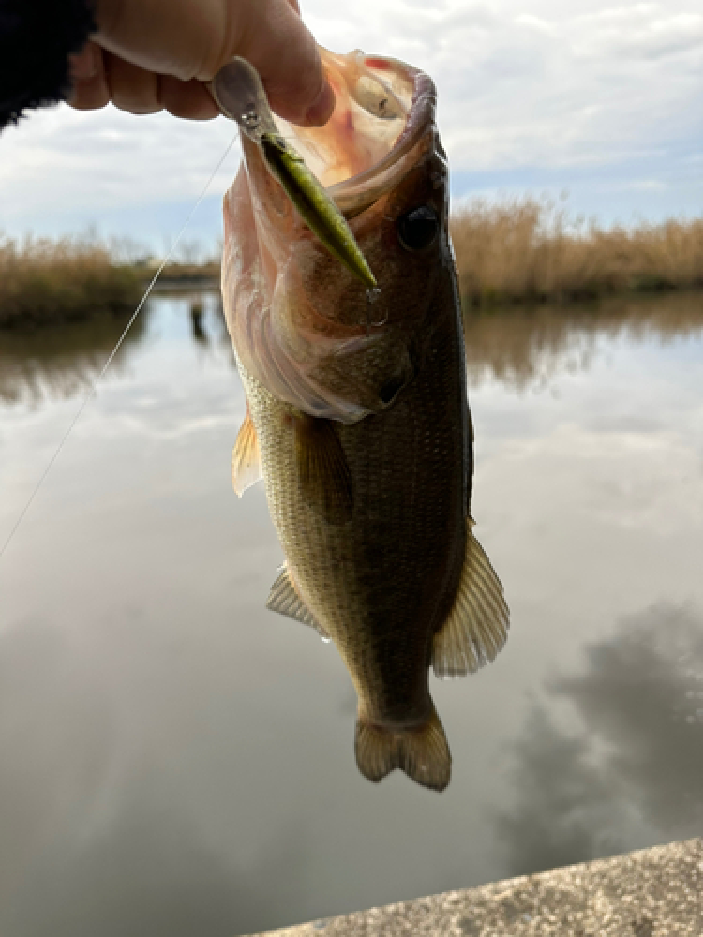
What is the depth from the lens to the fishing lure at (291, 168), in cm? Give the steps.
Edges: (231, 60), (368, 288)
Actual size across the view ≈ 6.9 cm
Size in pixels = √((368 − 231)² + (288 − 60)²) = 266 px
Focal length ≈ 700 px
Depth = focal length × actual size / size in pixels = 700 × 6.9 / 266 = 18.2 cm
